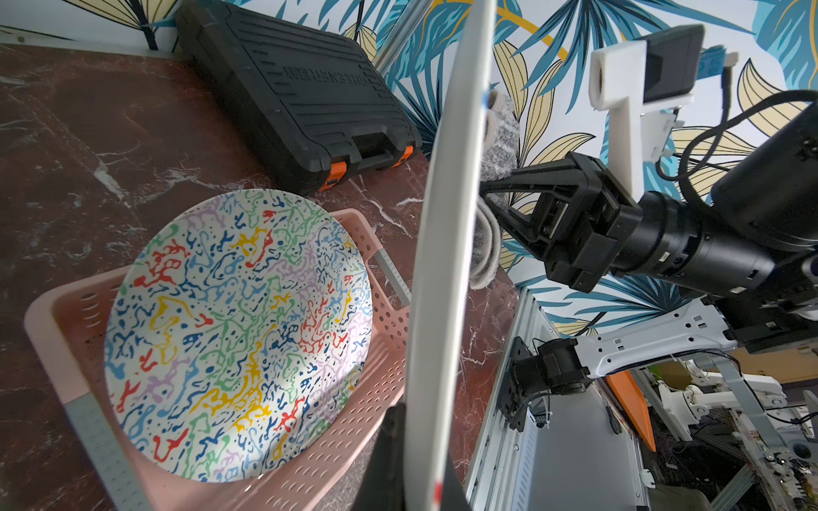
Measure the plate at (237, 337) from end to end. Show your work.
Real span: about 24.4 cm
Opposite edges: (130, 270), (346, 401)
Span in the image = sqrt((346 - 130)^2 + (401 - 270)^2) = 253 px
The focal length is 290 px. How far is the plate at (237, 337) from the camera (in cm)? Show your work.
Distance from the camera = focal length * real span / span in the image = 290 * 24.4 / 253 = 28.0 cm
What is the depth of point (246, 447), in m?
0.260
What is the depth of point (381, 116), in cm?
57.4
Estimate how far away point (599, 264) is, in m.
0.194
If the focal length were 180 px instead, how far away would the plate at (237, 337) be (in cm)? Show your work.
Distance from the camera = focal length * real span / span in the image = 180 * 24.4 / 253 = 17.4 cm
